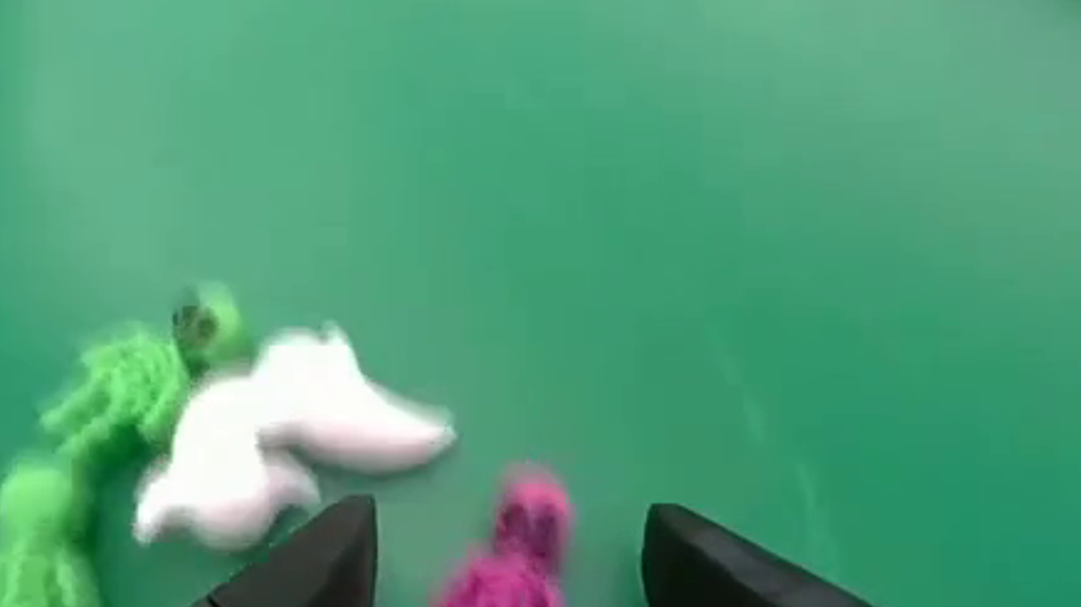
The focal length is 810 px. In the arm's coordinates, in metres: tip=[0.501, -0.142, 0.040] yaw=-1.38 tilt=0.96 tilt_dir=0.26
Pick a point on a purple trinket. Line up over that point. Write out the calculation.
Purple trinket: at (502, 598)
Spot straight below the gripper: (512, 577)
Offset right in the image ≈ -0.002 m
Offset up in the image ≈ -0.004 m
Image right, in the arm's axes = (cos(yaw), sin(yaw)) = (cos(-1.38), sin(-1.38)) = (0.190, -0.982)
Image up, in the arm's axes = (-sin(yaw), cos(yaw)) = (0.982, 0.190)
Move = offset right × image right + offset up × image up = -0.002 × (0.190, -0.982) + (-0.004) × (0.982, 0.190) = (-0.004, 0.001) m
New position = tip + move = (0.501, -0.142) + (-0.004, 0.001) = (0.497, -0.141) m
Distance to move = √((-0.004)² + 0.001²) = 0.004 m
Lined up before moving (within 0.02 m)? 0.004 < 0.02, so yes
